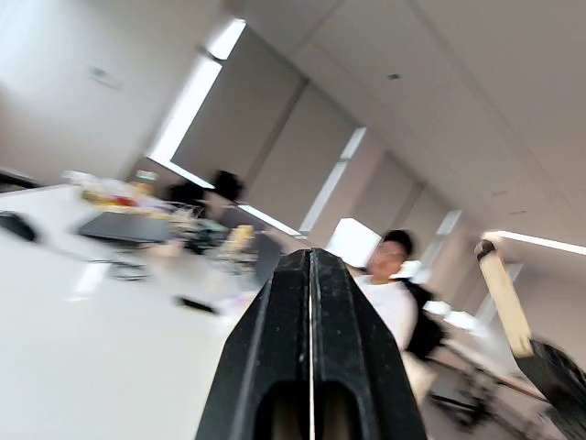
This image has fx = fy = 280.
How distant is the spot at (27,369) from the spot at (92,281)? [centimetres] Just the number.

27.2

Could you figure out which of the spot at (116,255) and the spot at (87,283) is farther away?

spot at (116,255)

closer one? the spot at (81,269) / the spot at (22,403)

spot at (22,403)

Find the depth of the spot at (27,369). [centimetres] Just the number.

30.7

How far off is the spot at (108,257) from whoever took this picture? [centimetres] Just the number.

68.7

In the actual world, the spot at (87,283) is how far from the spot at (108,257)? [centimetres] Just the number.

17.2

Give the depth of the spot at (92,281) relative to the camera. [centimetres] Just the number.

55.0

